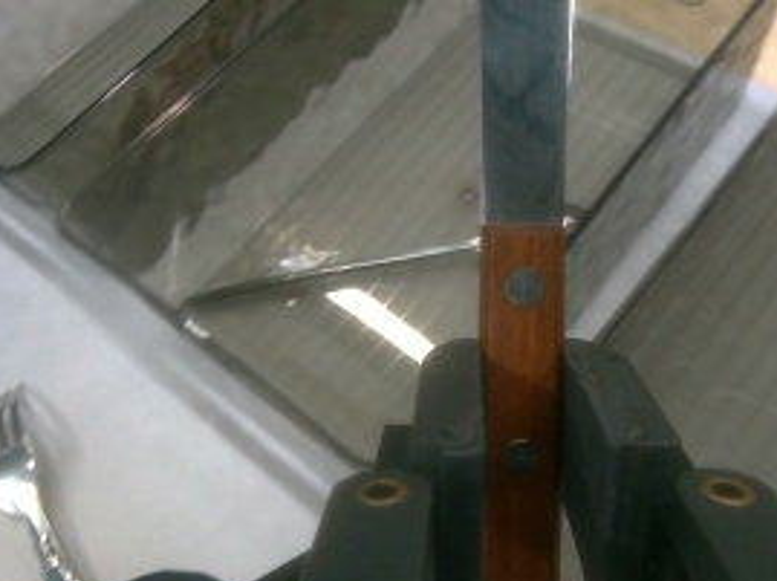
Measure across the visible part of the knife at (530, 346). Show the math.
True size ≈ 1.1 cm
Edges: (480, 346), (561, 347)
Size in the image = √((561 - 480)² + (347 - 346)²) = 81 px
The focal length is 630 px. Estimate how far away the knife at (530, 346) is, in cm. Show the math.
Depth = focal length × true size / size in the image = 630 × 1.1 / 81 = 8.6 cm
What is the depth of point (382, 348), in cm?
26.6
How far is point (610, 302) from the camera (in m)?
0.262
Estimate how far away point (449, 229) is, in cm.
28.7
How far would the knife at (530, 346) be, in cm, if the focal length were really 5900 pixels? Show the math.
Depth = focal length × true size / size in the image = 5900 × 1.1 / 81 = 80.1 cm
